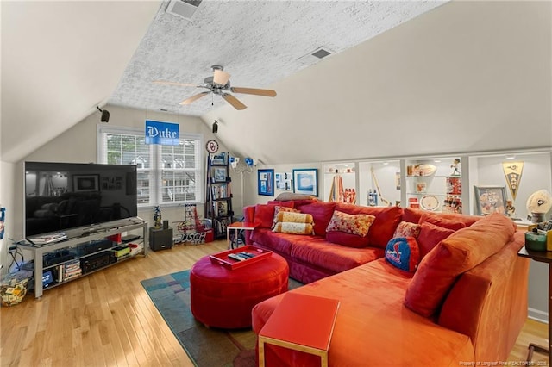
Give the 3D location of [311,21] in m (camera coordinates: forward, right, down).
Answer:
(2.22, 0.30, -1.38)

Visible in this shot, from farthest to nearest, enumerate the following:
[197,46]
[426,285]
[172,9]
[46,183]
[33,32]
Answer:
1. [46,183]
2. [197,46]
3. [172,9]
4. [426,285]
5. [33,32]

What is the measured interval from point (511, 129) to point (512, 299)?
1.64m

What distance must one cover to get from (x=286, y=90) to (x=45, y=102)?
2.72 metres

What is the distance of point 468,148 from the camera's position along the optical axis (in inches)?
120

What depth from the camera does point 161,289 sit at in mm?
3211

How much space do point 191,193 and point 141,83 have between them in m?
2.79

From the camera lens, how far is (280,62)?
3.06 meters

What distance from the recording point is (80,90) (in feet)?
8.49

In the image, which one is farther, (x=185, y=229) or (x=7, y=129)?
(x=185, y=229)

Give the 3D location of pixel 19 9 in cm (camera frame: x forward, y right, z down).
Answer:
(105, -103, -70)

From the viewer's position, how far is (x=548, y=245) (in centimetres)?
159

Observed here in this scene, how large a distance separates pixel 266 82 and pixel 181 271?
302cm

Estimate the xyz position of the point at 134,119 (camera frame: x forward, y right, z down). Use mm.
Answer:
(5152, -2785, -1269)

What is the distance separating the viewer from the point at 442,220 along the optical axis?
105 inches

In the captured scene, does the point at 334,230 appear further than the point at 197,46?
Yes

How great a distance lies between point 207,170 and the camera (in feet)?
19.2

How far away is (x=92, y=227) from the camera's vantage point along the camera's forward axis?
12.6 feet

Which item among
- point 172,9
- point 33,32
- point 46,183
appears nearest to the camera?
point 33,32

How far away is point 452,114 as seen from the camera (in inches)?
108

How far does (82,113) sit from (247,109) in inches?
98.1

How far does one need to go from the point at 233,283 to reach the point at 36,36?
6.84 feet

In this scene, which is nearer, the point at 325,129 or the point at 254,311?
the point at 254,311
